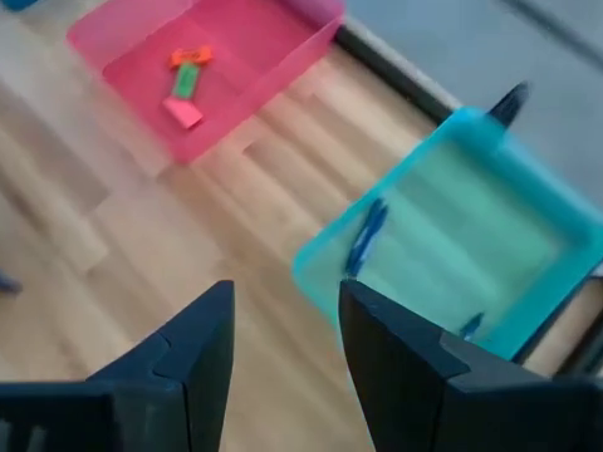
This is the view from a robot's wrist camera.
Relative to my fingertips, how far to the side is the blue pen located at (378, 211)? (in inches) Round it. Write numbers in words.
Five inches right.
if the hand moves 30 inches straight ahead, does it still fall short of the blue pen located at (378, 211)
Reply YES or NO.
NO.
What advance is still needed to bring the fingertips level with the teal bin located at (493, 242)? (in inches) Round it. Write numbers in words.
Twelve inches.
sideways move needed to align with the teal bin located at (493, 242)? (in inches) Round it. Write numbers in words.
Ten inches right.
